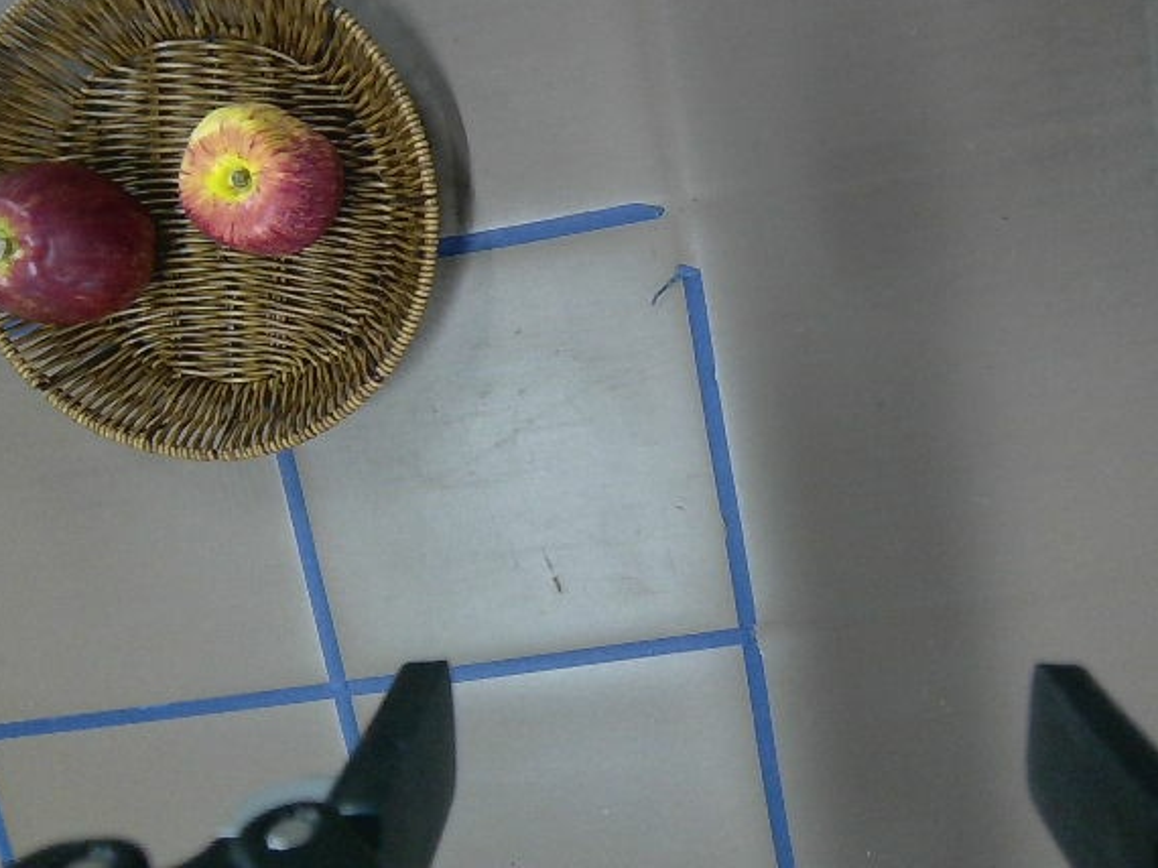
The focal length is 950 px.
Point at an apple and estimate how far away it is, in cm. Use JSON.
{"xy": [261, 177], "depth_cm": 43.0}
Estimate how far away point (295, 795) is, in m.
0.563
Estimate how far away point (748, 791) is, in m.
0.543
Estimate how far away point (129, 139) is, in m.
0.495
